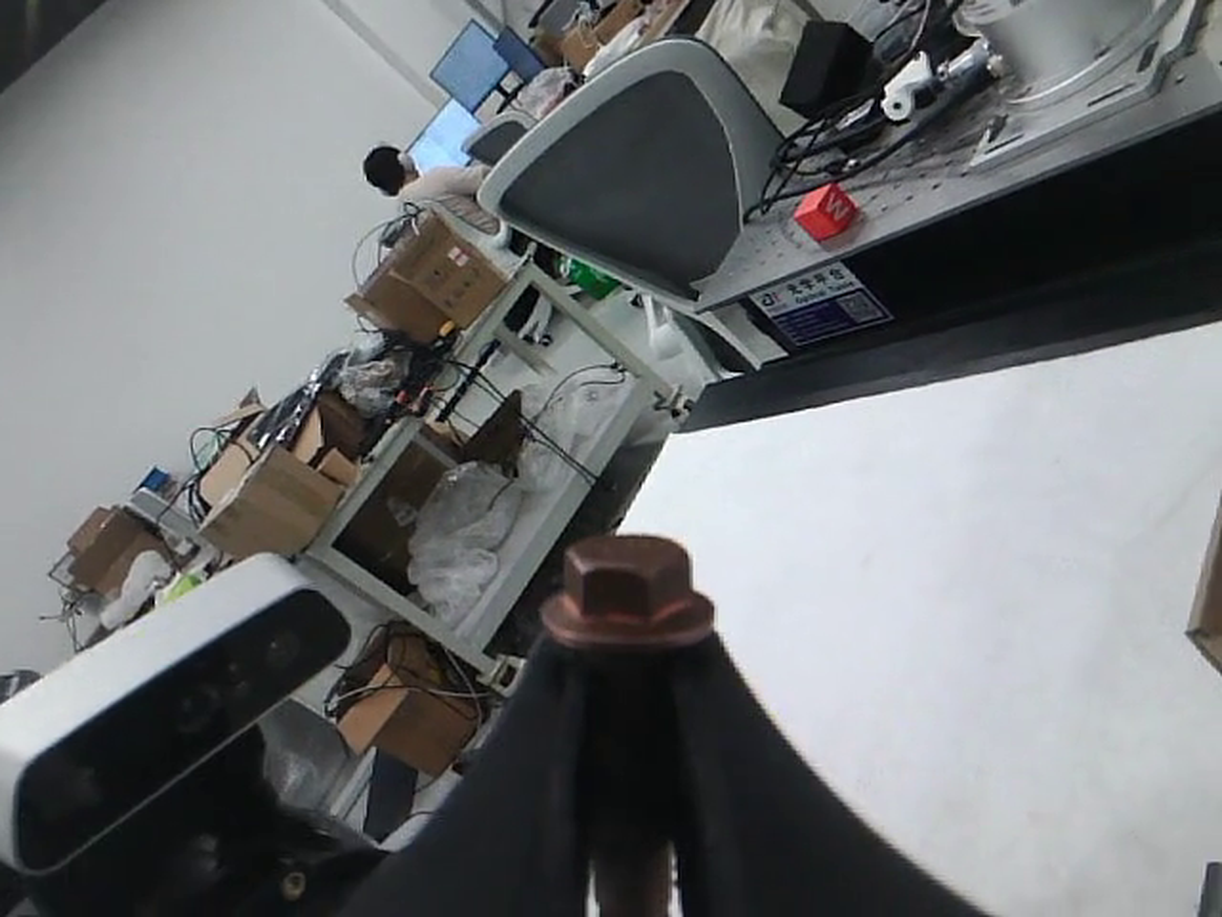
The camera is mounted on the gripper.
Teleop here, how wide is the copper-coloured bolt near (631, 597) so I can set the jaws?
1.5 cm
Which has the larger depth value, the copper-coloured bolt near (631, 597) or the cardboard box near (422, 726)?
the cardboard box
